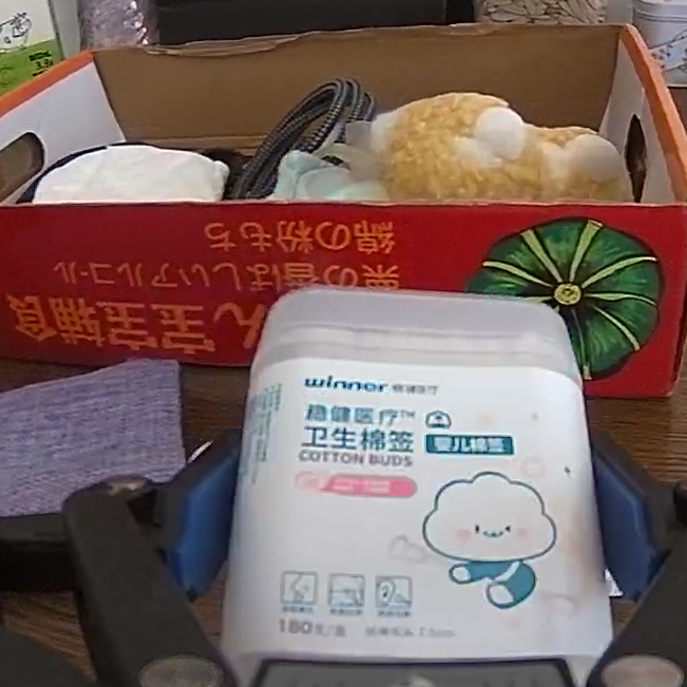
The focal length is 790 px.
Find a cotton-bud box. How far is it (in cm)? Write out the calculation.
Location: (419, 475)
Endpoints: (238, 483), (594, 487)
Span in the image = √((594 - 238)² + (487 - 483)²) = 356 px
Actual span ≈ 5.2 cm
Distance = focal length · actual span / span in the image = 790 · 5.2 / 356 = 11.5 cm
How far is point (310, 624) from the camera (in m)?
0.09
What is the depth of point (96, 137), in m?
0.45
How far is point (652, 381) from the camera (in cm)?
24.1
